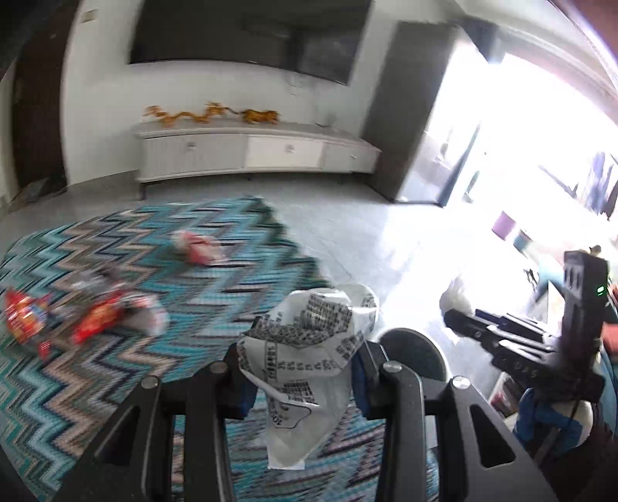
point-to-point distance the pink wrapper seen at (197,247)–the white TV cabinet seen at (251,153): 124.3 cm.
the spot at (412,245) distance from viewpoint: 145.9 cm.
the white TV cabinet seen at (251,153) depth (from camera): 131.5 cm.
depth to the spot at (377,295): 102.4 cm.
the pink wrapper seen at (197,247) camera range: 26.4 cm.
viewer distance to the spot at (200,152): 113.5 cm.
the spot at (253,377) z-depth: 7.7 cm.
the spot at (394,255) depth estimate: 130.6 cm.
